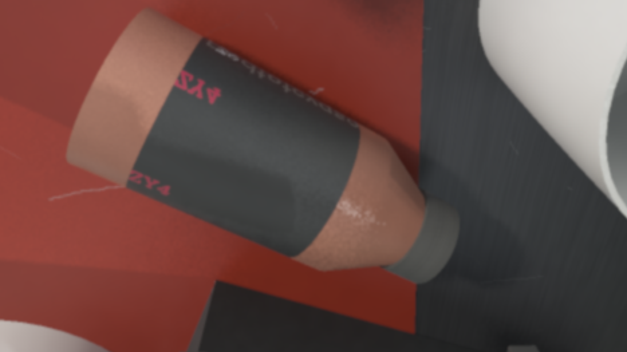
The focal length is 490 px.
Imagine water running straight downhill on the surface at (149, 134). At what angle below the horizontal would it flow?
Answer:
12 degrees
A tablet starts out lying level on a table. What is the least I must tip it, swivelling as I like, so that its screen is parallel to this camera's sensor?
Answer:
30 degrees
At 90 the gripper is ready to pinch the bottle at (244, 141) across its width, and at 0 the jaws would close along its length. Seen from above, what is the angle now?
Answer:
33 degrees
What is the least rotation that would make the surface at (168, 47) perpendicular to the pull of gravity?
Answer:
66 degrees
